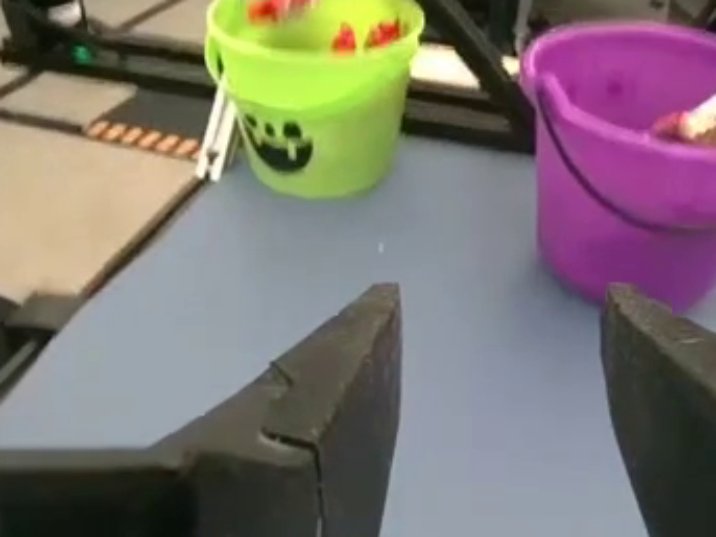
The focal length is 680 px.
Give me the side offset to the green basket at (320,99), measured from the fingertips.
left: 8.7 centimetres
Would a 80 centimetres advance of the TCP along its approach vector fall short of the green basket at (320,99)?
no
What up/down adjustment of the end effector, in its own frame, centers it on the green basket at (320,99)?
down: 3.8 centimetres
